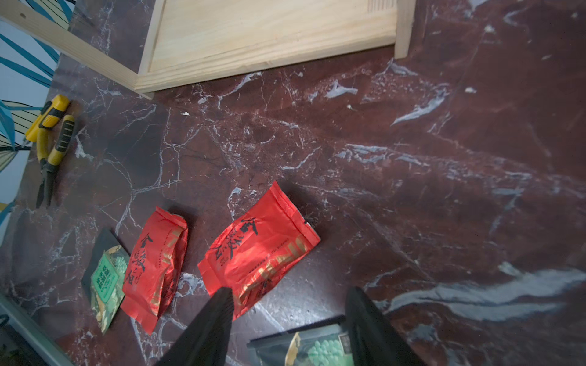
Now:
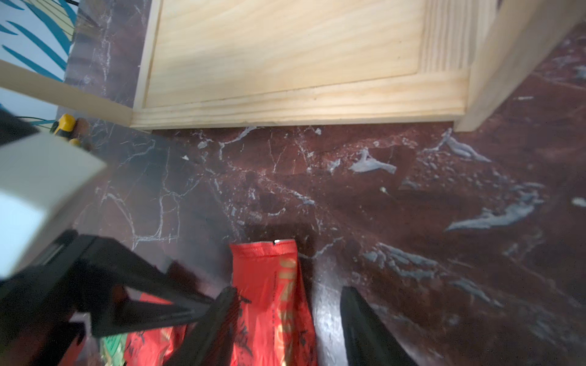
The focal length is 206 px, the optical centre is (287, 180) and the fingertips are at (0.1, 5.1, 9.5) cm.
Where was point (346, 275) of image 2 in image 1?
[323, 173]
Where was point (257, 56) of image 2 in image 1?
[253, 18]
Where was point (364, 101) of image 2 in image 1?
[333, 35]
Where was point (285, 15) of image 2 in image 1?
out of view
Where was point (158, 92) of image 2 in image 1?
[162, 58]
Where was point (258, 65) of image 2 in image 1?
[254, 25]
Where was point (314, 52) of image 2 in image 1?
[296, 11]
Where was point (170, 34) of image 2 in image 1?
[175, 11]
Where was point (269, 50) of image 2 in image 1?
[263, 13]
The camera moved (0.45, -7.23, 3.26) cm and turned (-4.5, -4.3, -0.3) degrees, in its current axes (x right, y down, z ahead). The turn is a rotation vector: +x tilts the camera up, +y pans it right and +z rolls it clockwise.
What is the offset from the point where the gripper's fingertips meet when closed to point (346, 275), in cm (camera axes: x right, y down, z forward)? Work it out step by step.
Match in image 1: (323, 173)
Lens distortion: small
With the camera's turn undone = (323, 173) rotated by (4.5, 4.3, 0.3) degrees = (340, 157)
Parallax in y = 157 - 275 = -118 px
Pixels from centre = 157 - 180 = -23 px
Depth = (focal length * move down - pixels from centre * move ahead) / parallax = (206 * (-7.23) - (-23) * 3.26) / (-118) = (-1489.38 - (-74.98)) / (-118) = -1414.4 / (-118) = 12.0 cm
Right of the camera: about 3.4 cm
Down from the camera: about 5.2 cm
From the fingertips = (right, down, depth) - fingertips = (3.4, 5.2, 12.0) - (0.1, 5.1, 9.5) = (3.3, 0.1, 2.5) cm
Between the fingers? no
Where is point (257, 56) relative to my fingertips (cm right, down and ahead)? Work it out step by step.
Match in image 1: (253, 18)
Lens distortion: small, but non-square pixels can throw off triangulation
Depth: about 15.4 cm
Right of the camera: about -2.3 cm
Down from the camera: about -8.7 cm
From the fingertips = (right, down, depth) - fingertips = (-2.3, -8.7, 15.4) - (0.1, 5.1, 9.5) = (-2.4, -13.8, 5.9) cm
Between the fingers? no
